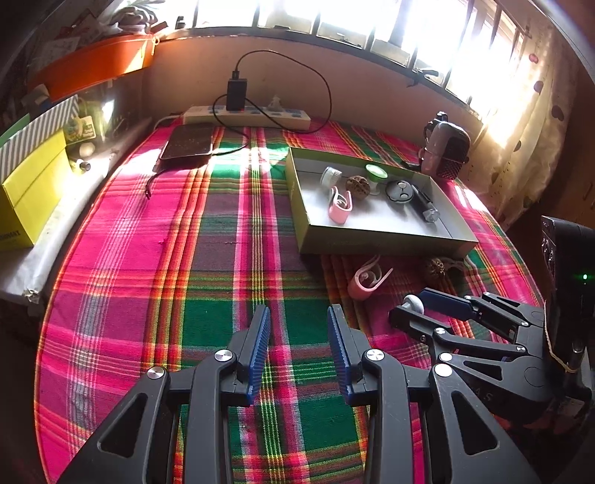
A string stretched from point (456, 102) to point (216, 357) would measure 33.1 in.
distance from point (447, 318) to point (141, 112) is roughly 26.3 in
Between point (456, 102) and point (216, 357), the lens is nearest to point (216, 357).
Checking point (447, 318) against point (251, 119), the one with less depth is point (447, 318).
Point (116, 189) sits 8.4 in from the camera.
Straight-line distance, point (251, 119) to point (116, 189): 11.0 in.
